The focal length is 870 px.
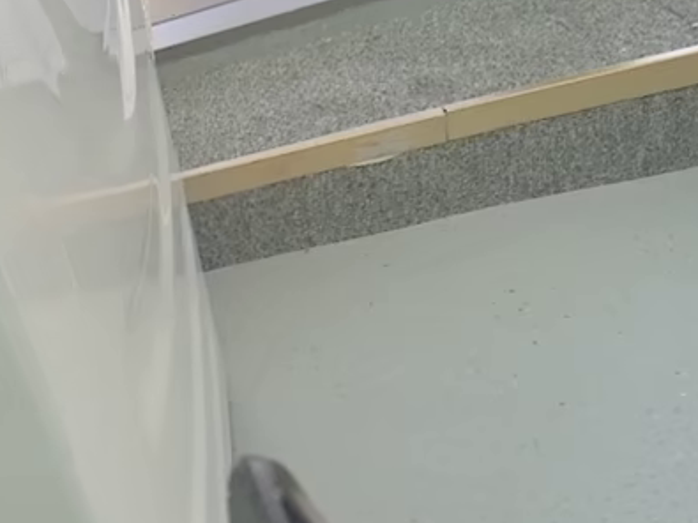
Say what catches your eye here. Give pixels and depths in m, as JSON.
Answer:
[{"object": "raised kerb", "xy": [697, 68], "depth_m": 0.938}]

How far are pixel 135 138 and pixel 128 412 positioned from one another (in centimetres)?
18.7

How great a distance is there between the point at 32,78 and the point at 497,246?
711 mm

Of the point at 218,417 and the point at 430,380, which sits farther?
the point at 430,380

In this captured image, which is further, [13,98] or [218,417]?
[218,417]

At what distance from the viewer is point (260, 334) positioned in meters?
0.828

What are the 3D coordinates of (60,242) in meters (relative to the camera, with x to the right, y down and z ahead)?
(-0.079, -0.007, 0.237)

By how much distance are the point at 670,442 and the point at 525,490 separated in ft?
0.347

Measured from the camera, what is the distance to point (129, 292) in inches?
13.05

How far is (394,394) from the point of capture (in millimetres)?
744

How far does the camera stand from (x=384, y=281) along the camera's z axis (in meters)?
0.879

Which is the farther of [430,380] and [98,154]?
[430,380]

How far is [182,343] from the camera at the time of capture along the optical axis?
1.576ft

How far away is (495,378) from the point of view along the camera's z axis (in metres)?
0.756

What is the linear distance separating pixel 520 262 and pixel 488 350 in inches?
5.14

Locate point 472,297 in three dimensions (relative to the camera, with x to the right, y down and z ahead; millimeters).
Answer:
(103, 34, 849)

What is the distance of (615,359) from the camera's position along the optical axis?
767mm

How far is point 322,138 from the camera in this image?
2.889 ft
